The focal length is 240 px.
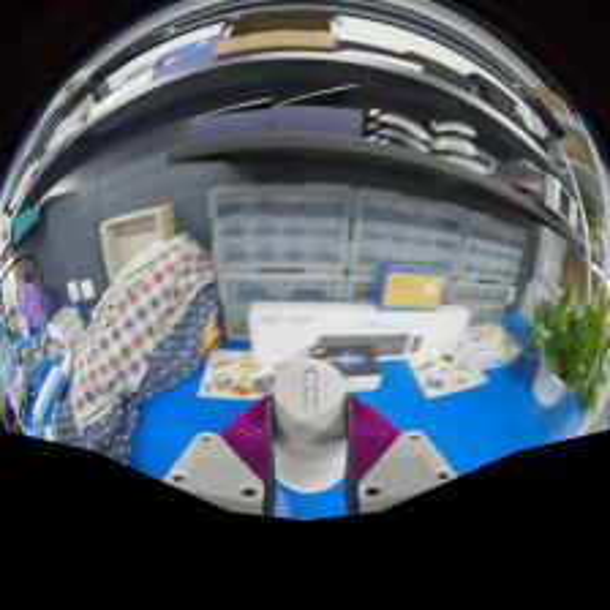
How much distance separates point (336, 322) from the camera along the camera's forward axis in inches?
19.40

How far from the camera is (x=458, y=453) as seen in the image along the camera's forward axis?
307mm

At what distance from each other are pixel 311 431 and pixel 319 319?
368 millimetres

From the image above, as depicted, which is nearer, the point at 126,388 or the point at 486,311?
the point at 126,388

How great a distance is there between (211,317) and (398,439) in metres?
0.499

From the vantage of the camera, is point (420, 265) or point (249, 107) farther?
point (420, 265)

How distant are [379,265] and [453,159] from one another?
11.46 inches

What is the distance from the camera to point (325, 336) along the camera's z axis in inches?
19.95

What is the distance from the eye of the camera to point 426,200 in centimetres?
42.0

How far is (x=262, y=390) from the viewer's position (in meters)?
0.465

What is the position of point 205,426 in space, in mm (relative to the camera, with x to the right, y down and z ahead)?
(-187, 228, 375)

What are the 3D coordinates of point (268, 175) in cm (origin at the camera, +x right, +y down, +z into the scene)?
(-9.5, -32.7, 53.9)

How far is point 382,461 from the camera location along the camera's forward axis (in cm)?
7.6

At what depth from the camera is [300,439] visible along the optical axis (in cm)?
12.5

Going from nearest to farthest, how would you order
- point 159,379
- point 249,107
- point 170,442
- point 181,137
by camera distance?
point 249,107
point 170,442
point 159,379
point 181,137

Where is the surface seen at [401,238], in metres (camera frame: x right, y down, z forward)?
(0.207, -0.142, 0.472)

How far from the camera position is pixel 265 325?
0.493 m

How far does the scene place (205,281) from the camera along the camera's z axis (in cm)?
51.8

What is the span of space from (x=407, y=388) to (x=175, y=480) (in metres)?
0.510

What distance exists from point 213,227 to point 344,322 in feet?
1.111

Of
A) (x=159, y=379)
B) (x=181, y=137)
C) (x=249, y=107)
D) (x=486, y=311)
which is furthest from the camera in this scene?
(x=486, y=311)

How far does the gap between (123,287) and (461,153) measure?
32.45 inches

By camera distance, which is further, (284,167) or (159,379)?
(284,167)
